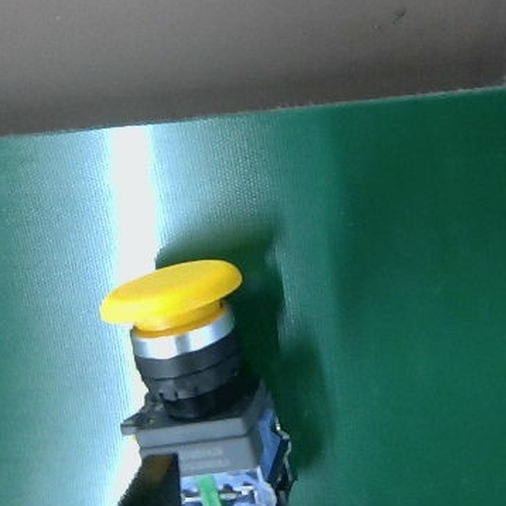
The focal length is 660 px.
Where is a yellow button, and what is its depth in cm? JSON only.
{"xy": [175, 298], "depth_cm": 17.5}
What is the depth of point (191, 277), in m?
0.185
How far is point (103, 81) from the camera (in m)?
0.269
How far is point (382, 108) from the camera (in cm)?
18.8
